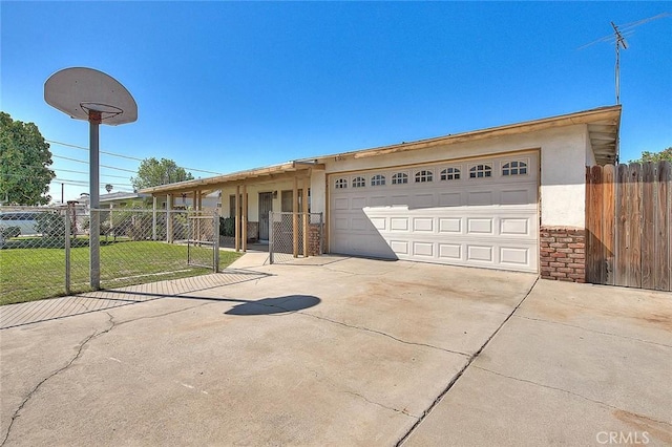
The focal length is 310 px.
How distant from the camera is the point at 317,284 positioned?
593cm

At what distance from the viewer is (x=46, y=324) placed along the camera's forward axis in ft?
12.3

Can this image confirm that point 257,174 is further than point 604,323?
Yes

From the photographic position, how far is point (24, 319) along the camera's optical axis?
3.92 meters

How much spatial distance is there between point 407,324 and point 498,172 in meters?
5.07

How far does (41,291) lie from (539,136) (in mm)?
9849

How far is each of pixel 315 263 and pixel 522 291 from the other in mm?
4866

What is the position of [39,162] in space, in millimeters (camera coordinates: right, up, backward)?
(-20464, 4238, -21375)

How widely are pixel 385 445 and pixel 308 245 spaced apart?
8.30m

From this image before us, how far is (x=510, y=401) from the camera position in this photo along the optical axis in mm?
2180

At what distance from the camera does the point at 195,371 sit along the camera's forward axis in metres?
2.60

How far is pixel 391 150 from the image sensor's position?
26.6 feet

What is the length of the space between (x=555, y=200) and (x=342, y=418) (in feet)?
21.0

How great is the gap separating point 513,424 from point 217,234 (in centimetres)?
653

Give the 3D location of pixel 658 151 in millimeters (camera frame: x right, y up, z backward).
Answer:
(27729, 6177, -26609)

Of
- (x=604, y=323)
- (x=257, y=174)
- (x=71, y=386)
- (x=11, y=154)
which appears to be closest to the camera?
(x=71, y=386)

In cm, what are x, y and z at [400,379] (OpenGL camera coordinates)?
(52, -125, -249)

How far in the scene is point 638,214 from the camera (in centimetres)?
554

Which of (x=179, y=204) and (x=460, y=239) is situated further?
(x=179, y=204)

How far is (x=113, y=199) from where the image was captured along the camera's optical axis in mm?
25297

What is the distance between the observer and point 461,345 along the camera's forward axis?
3.14 m

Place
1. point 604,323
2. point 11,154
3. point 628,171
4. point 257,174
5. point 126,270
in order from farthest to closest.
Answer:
point 11,154 → point 257,174 → point 126,270 → point 628,171 → point 604,323

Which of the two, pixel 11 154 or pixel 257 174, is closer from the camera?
pixel 257 174
